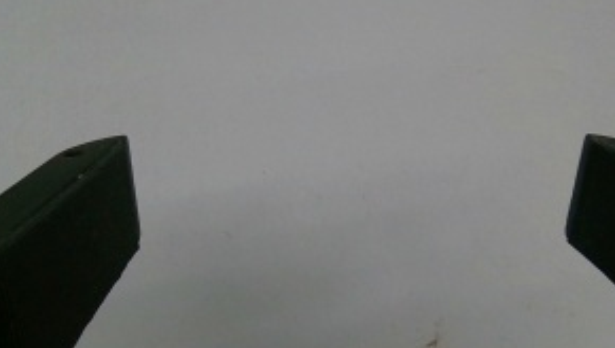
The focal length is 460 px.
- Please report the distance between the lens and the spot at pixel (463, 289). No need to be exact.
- Roughly 166 mm.
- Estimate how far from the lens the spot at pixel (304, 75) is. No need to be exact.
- Roughly 210 mm from the viewpoint.
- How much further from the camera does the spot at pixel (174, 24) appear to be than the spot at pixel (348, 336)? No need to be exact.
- The spot at pixel (174, 24) sits 64 mm further back.
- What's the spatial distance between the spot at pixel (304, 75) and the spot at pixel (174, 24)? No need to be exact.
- They're about 68 mm apart.
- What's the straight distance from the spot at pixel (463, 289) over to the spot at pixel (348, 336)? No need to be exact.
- The distance is about 46 mm.
